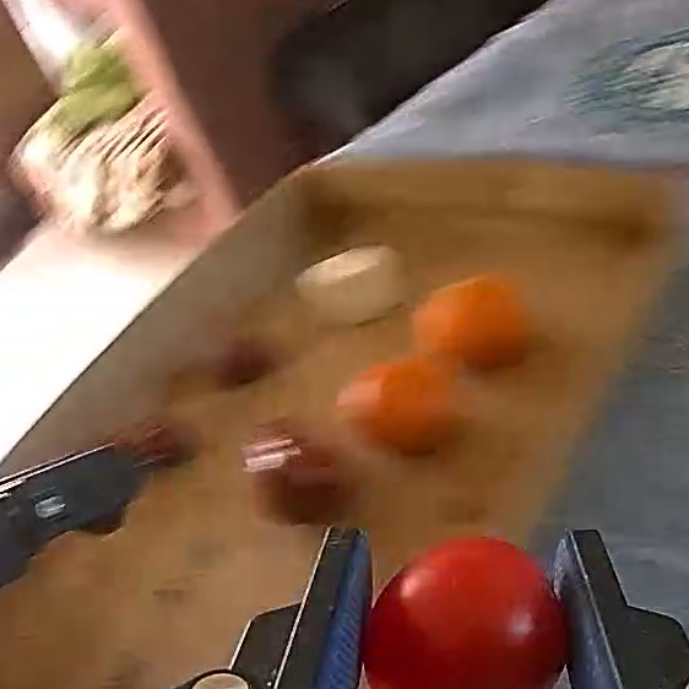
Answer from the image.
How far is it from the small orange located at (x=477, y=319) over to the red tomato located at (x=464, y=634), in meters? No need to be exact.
0.17 meters
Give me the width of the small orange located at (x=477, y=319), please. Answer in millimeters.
42 millimeters
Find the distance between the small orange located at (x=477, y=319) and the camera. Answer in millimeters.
268 millimeters
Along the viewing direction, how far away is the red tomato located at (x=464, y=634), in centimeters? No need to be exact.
10 centimeters
